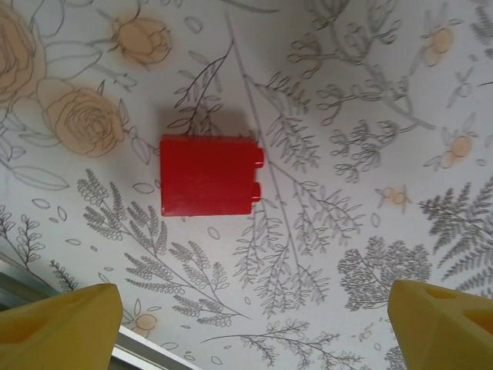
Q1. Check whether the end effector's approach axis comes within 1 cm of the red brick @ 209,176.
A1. no

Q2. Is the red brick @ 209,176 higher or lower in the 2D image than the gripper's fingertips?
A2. The red brick @ 209,176 is higher in the 2D image.

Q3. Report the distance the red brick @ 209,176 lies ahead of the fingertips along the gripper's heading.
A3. Along the tool axis, the red brick @ 209,176 sits beyond the tool tip by 4.5 cm.

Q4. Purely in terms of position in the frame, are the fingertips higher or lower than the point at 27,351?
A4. In the frame, the fingertips appear higher than the point at 27,351.

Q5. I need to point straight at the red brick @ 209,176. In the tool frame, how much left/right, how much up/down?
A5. To center the red brick @ 209,176 on the tool axis, the gripper moves 1.9 cm to the left and 2.1 cm up.

